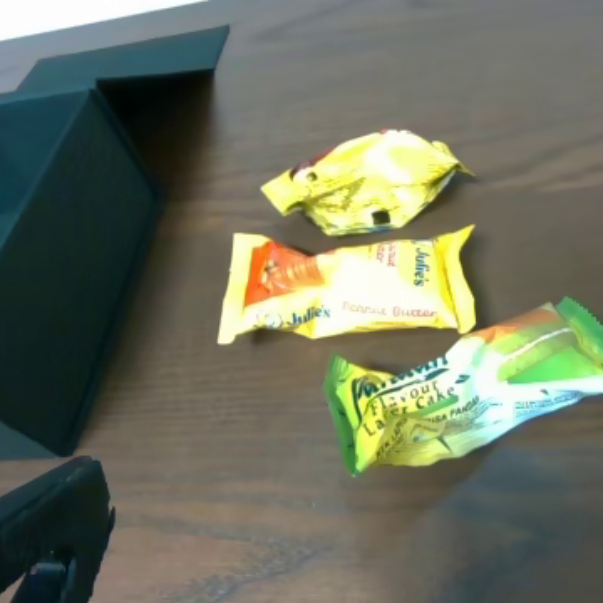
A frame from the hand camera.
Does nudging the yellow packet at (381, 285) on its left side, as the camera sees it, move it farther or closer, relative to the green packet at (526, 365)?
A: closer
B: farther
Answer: A
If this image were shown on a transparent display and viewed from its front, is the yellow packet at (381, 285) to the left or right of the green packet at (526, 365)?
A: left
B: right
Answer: A
